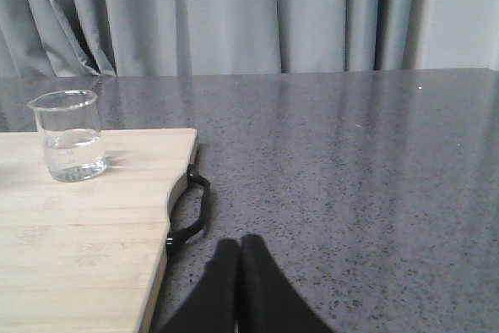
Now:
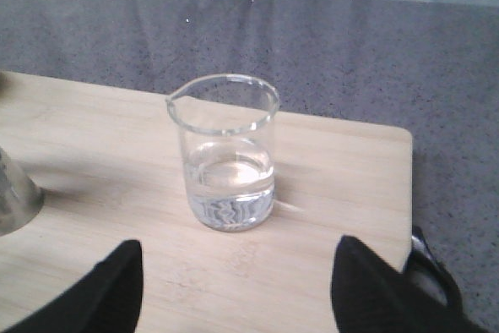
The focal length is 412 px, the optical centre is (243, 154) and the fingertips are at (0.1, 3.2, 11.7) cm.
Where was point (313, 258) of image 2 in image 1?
[128, 182]
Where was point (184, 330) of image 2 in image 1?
[49, 217]
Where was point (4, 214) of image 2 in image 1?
out of view
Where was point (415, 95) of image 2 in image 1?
[210, 119]
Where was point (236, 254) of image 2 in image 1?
[81, 188]
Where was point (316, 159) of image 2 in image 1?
[137, 146]
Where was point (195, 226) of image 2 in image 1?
[54, 183]
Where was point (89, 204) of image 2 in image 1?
out of view
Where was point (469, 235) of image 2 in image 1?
[226, 171]
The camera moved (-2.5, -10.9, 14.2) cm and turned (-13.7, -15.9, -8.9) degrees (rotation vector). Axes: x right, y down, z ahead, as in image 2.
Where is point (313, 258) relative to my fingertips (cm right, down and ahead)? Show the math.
Match in image 1: (128, 182)
Lens distortion: small
Without the rotation = (128, 182) rotated by (13.7, 15.9, 8.9) degrees = (249, 74)
Shift in y = 74 - 258 = -184 px
Pixels from centre = 74 - 154 = -80 px
Depth = (focal length * move down - pixels from centre * move ahead) / shift = (412 * (-10.9) - (-80) * 14.2) / (-184) = (-4490.8 - (-1136)) / (-184) = -3354.8 / (-184) = 18.2 cm
Right of the camera = (x - centre x) * depth / focal length = (313 - 243) * 18.2 / 412 = 3.1 cm
Down from the camera = (y - centre y) * depth / focal length = (258 - 154) * 18.2 / 412 = 4.6 cm
From the fingertips = (right, down, depth) - fingertips = (3.1, 4.6, 18.2) - (0.1, 3.2, 11.7) = (3.0, 1.4, 6.5) cm
Between the fingers? no
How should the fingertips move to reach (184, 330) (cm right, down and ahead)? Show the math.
Match in image 1: (49, 217)
Lens distortion: small
Without the rotation = (49, 217) rotated by (13.7, 15.9, 8.9) degrees = (176, 97)
Shift in y = 97 - 330 = -233 px
Pixels from centre = 97 - 154 = -57 px
Depth = (focal length * move down - pixels from centre * move ahead) / shift = (412 * (-10.9) - (-57) * 14.2) / (-233) = (-4490.8 - (-809.4)) / (-233) = -3681.4 / (-233) = 15.8 cm
Right of the camera = (x - centre x) * depth / focal length = (184 - 243) * 15.8 / 412 = -2.3 cm
Down from the camera = (y - centre y) * depth / focal length = (330 - 154) * 15.8 / 412 = 6.7 cm
From the fingertips = (right, down, depth) - fingertips = (-2.3, 6.7, 15.8) - (0.1, 3.2, 11.7) = (-2.4, 3.5, 4.1) cm
Between the fingers? no
